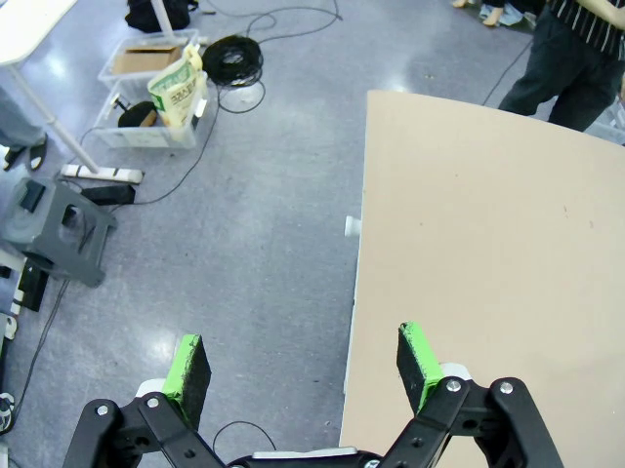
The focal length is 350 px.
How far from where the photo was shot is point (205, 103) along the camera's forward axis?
1706 mm

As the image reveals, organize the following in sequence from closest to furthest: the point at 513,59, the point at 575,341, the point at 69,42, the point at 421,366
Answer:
the point at 421,366, the point at 575,341, the point at 513,59, the point at 69,42

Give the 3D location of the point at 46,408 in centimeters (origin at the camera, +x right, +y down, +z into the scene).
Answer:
(-133.5, 85.0, 126.4)

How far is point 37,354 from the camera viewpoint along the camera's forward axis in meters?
1.355

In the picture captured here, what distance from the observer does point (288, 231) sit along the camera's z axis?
1488 millimetres

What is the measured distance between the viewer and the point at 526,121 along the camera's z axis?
0.503 metres

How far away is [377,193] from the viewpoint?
45.7cm

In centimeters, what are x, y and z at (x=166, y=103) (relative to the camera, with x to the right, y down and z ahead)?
(-67.1, -62.4, 145.5)

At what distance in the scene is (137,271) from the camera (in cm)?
147.4

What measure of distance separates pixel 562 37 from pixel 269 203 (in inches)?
51.34

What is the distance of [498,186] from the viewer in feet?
1.505

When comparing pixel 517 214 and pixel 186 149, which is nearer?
pixel 517 214

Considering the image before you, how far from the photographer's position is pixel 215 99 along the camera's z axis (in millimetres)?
1776

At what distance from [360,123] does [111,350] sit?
158.9 cm

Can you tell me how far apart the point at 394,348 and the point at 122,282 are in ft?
4.753

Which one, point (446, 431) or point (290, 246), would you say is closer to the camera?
point (446, 431)

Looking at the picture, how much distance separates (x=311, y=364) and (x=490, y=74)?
188.2 centimetres

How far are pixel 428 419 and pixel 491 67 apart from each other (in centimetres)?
230.7

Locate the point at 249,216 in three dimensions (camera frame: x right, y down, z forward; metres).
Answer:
(-0.273, -0.097, 1.522)

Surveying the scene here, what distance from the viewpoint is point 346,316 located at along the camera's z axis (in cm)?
135.0

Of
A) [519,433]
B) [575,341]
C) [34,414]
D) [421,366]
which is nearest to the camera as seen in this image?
[519,433]

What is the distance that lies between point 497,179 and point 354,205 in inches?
41.35

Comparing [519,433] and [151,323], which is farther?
[151,323]
